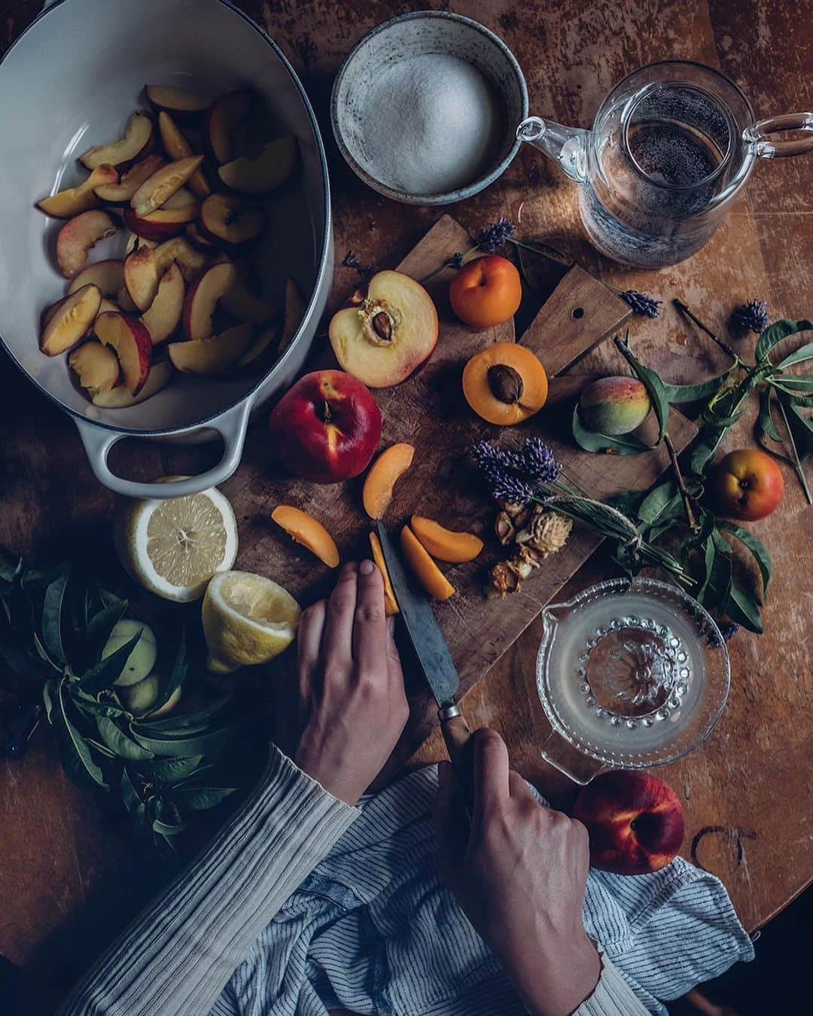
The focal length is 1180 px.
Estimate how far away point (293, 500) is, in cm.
80.3
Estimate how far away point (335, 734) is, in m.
0.792
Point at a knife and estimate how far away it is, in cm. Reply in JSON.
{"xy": [431, 661], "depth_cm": 78.0}
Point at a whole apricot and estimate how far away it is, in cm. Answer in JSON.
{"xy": [485, 292], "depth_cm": 76.8}
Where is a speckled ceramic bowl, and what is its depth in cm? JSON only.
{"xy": [415, 45], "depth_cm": 78.3}
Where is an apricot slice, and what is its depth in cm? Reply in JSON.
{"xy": [384, 575], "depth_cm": 78.9}
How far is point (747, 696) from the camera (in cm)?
81.4
